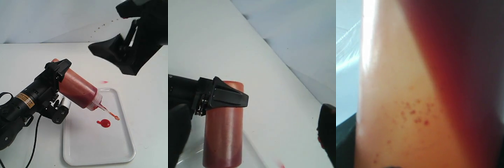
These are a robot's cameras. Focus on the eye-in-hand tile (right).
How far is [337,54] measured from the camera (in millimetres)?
546

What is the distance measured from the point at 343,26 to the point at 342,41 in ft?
0.194

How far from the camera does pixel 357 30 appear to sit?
0.561m

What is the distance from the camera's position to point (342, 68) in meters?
0.528

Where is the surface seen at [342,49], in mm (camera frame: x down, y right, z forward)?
(-110, -247, 548)

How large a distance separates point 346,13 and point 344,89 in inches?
10.64

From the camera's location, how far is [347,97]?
20.21 inches

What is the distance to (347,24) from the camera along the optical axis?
577 millimetres

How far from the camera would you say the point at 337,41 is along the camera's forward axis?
0.560 m

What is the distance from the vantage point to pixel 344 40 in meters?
0.557

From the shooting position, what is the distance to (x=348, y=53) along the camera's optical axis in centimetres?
54.2

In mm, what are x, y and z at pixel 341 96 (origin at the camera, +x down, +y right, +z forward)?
(37, -232, 515)

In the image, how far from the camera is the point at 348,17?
1.920ft

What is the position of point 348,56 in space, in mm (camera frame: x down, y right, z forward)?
(-85, -222, 538)
